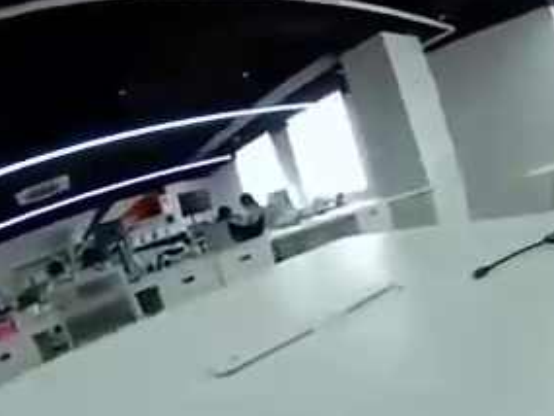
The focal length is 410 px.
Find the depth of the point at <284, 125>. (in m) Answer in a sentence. The picture puts the point at <284, 125> at a depth of 6.33 m.
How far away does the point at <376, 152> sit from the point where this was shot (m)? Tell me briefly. The camera depth at the point at <376, 152> is 4.91 m.
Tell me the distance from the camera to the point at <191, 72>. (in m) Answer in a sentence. The distance from the camera to the point at <191, 72> is 4.32 m.
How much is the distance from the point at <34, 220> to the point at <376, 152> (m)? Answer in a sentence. The 3D distance between the point at <34, 220> and the point at <376, 152> comes to 5.03 m.
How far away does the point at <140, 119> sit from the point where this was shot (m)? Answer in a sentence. In this image, the depth of the point at <140, 119> is roughly 4.98 m.
